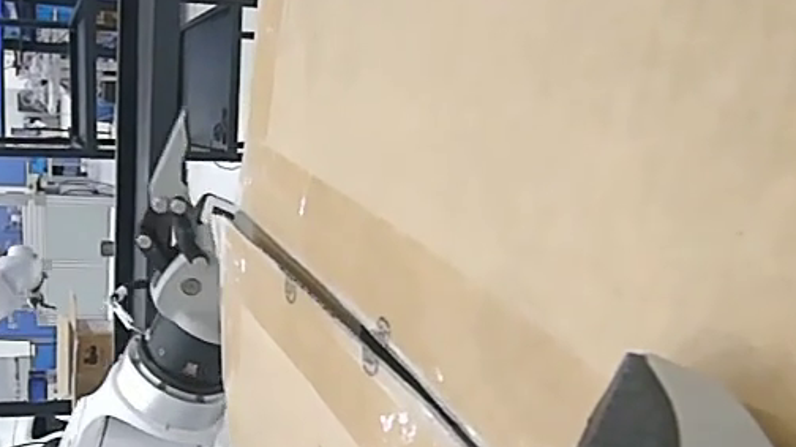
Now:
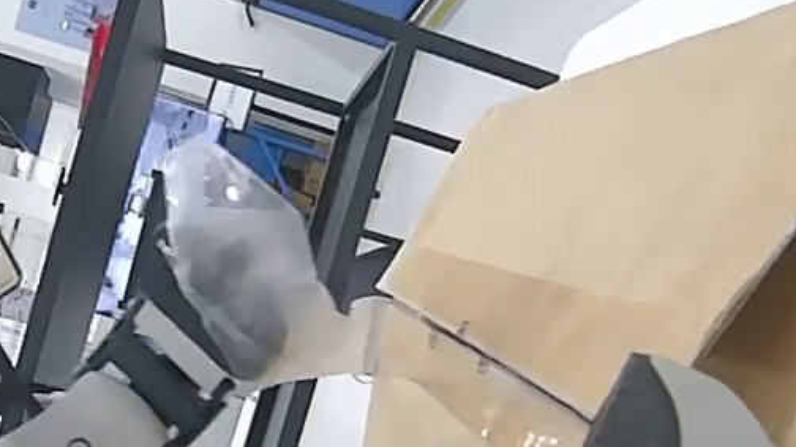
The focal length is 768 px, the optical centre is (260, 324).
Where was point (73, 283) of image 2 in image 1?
out of view
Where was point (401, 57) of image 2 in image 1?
out of view
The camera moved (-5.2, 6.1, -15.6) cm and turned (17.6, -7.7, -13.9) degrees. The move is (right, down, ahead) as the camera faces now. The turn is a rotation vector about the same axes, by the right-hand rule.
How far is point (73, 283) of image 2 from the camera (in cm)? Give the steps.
Match in image 1: out of view, so can't triangulate
Depth by eye ≈ 95.3 cm
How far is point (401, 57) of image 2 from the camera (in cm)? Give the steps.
Match in image 1: out of view, so can't triangulate
Depth by eye ≈ 93.4 cm
